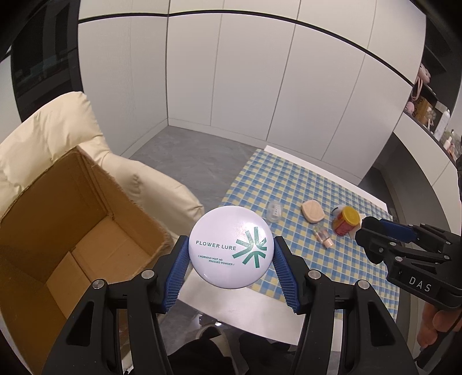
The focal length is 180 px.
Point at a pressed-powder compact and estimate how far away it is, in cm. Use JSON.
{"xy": [231, 246], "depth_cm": 10.9}
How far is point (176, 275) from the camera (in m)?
0.085
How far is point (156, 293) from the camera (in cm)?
6.7
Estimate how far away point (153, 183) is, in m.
0.335
